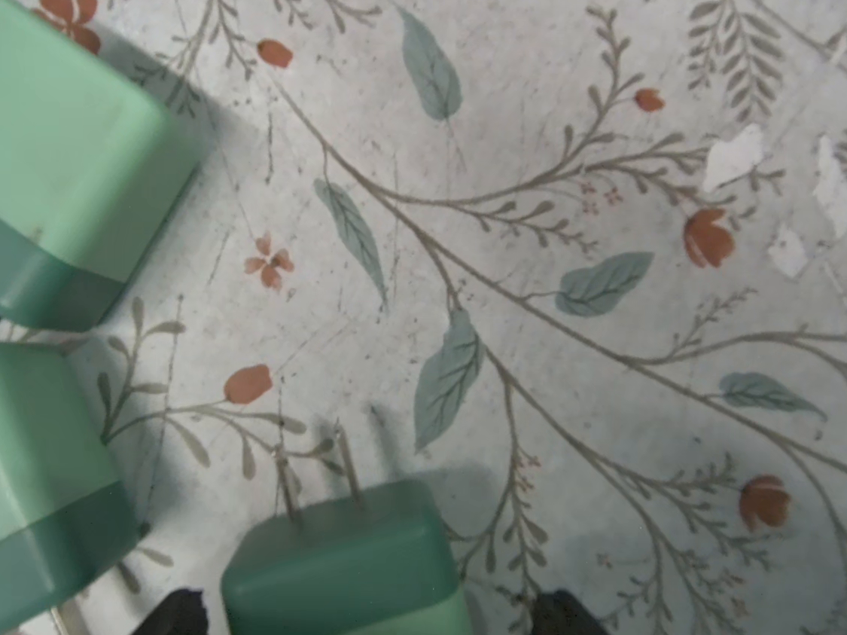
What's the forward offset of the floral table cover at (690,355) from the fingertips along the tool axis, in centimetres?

For the fingertips to be even with the floral table cover at (690,355), the arm must advance 4.0 cm.

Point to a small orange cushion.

I'd need a view that shows the small orange cushion, and this one doesn't.

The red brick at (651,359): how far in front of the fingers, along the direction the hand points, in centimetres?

There isn't a red brick in this view.

